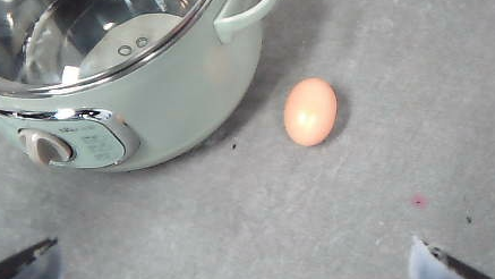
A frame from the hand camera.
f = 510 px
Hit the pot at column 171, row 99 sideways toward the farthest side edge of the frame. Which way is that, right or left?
right

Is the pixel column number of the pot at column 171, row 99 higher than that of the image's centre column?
no

